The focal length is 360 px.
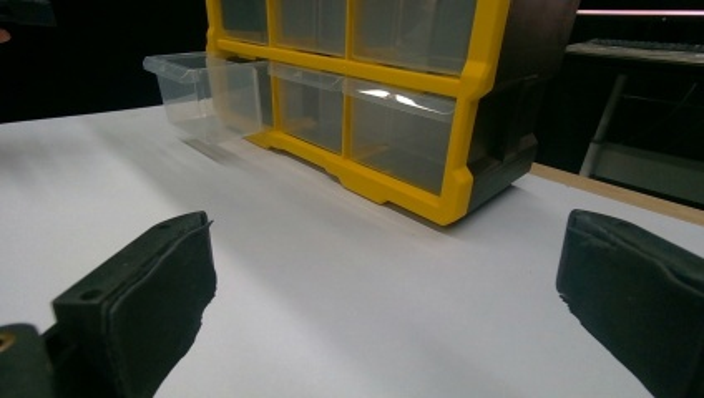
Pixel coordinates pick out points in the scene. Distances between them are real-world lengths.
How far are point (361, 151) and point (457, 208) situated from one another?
0.378 feet

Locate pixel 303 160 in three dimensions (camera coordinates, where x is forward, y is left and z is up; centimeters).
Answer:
(42.3, 5.7, 4.5)

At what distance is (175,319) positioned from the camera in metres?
0.073

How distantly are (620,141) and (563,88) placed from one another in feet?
1.113

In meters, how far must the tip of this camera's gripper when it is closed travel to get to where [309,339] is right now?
0.114

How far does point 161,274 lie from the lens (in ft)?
0.225

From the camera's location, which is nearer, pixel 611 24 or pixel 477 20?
pixel 477 20

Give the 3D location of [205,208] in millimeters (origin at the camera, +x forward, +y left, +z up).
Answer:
(316, 128, -8)

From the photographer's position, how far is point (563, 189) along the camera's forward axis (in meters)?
0.379

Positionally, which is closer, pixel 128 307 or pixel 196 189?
pixel 128 307

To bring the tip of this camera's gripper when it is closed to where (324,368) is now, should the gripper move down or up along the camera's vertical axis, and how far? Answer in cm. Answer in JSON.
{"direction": "down", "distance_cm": 7.9}

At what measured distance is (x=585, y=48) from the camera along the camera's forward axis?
104.3 centimetres

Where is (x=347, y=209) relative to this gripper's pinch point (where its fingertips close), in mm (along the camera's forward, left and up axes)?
(214, 12, -4)

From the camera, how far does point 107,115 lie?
539mm

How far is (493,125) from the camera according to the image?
0.943 feet

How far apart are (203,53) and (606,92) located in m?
1.527

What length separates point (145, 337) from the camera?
0.210 feet

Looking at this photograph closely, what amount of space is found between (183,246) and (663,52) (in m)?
1.292

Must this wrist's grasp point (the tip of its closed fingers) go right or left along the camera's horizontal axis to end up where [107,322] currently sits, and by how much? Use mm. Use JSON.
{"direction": "left", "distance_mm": 47}

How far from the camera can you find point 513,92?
0.933 feet

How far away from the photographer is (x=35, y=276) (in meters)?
0.230

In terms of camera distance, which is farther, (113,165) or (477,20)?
(113,165)

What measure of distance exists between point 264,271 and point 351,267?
59 mm

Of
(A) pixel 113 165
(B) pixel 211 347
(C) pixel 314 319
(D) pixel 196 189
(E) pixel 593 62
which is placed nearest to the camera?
(B) pixel 211 347

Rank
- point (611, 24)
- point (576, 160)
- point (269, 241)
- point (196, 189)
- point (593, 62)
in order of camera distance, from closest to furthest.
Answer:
point (269, 241) → point (196, 189) → point (593, 62) → point (611, 24) → point (576, 160)

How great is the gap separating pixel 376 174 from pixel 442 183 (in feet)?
0.246

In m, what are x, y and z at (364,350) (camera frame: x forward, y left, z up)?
(0.192, -0.007, -0.081)
